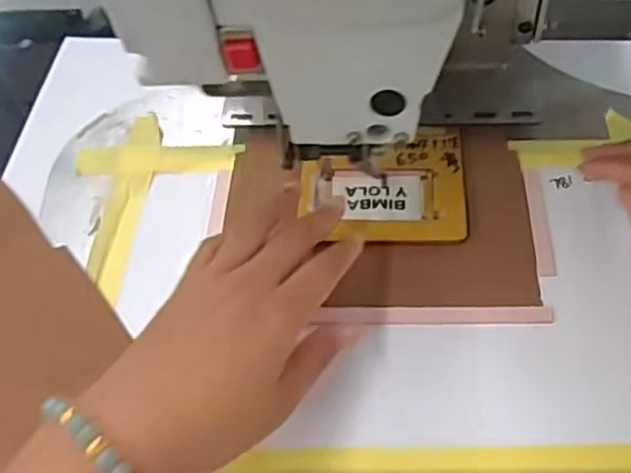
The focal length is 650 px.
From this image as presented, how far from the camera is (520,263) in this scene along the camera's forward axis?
380 millimetres

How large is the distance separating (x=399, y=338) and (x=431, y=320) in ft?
0.074

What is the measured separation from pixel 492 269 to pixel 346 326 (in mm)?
107

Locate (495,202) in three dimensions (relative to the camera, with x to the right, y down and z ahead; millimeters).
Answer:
(116, -22, 406)

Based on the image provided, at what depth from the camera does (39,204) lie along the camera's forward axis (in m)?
0.440

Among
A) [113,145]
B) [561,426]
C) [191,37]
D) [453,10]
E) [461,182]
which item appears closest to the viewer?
[453,10]

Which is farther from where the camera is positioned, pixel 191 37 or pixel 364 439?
pixel 364 439

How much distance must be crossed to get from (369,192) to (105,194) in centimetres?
17.3

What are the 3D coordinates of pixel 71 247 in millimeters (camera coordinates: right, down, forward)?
(-149, 7, 417)

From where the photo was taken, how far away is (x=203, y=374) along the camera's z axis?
282mm

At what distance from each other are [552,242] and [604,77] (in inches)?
6.72

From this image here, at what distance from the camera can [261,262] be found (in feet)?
1.036

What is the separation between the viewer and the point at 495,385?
0.342m

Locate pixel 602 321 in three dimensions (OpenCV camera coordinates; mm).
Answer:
(163, 48, 350)

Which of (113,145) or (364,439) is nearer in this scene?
(364,439)

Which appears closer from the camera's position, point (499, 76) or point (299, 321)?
point (299, 321)

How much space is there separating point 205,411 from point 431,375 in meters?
0.131

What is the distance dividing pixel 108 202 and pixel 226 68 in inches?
6.57

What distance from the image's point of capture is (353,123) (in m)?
0.330

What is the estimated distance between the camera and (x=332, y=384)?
339mm

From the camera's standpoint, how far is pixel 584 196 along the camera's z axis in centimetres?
40.2

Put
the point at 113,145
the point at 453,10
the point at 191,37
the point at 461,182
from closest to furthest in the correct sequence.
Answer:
the point at 453,10, the point at 191,37, the point at 461,182, the point at 113,145

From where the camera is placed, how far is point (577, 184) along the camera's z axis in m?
0.407
